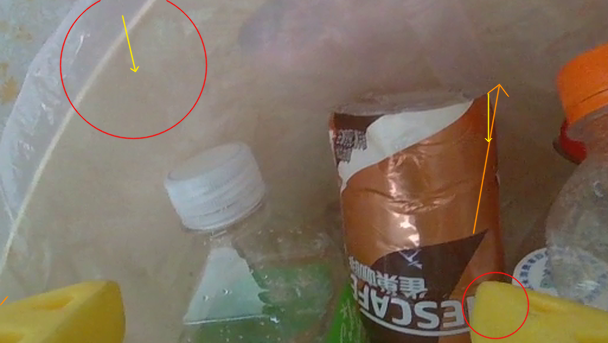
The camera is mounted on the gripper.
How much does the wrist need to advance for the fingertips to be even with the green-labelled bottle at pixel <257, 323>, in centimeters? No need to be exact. 4
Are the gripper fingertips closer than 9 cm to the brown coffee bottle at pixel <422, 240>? Yes.
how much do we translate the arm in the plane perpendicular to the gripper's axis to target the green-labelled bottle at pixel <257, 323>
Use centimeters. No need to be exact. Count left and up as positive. (+1, -5)
